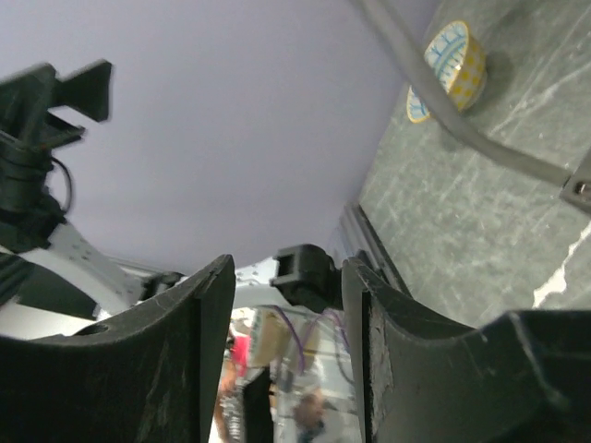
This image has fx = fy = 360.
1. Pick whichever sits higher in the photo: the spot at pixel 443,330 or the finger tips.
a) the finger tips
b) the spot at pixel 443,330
a
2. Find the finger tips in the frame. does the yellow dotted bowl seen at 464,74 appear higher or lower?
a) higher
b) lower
a
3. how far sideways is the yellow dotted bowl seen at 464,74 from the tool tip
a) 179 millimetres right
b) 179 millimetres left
a
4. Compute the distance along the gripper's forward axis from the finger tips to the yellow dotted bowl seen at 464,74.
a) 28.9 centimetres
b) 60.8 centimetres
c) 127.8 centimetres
a
